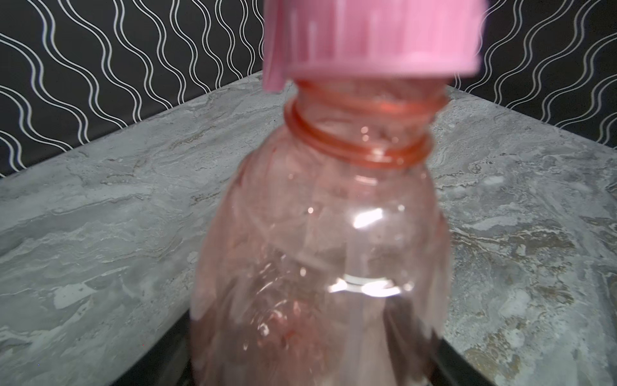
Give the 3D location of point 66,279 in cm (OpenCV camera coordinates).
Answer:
(-23.0, 8.9, 20.9)

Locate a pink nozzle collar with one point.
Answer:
(373, 36)

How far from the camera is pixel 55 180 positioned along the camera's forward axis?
0.924ft

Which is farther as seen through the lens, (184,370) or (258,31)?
(258,31)

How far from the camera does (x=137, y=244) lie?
0.757 ft

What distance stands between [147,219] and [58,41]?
0.812ft

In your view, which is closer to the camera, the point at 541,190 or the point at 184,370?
the point at 184,370

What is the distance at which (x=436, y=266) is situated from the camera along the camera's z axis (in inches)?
8.88

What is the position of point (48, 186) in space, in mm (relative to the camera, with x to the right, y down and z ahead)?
(-327, 5, 276)

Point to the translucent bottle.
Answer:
(320, 250)

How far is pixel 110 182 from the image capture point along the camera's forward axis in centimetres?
28.1

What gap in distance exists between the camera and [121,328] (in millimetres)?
185

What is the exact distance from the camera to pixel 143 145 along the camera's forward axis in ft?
1.061

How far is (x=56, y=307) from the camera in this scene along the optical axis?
7.64 inches

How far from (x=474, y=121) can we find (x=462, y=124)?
1.03 inches

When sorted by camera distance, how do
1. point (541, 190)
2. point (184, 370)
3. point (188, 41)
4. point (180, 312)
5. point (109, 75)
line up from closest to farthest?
point (184, 370) < point (180, 312) < point (541, 190) < point (109, 75) < point (188, 41)

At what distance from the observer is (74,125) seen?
32.5 centimetres

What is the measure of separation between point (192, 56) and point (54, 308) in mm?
360

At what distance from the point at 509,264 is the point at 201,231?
32.9cm
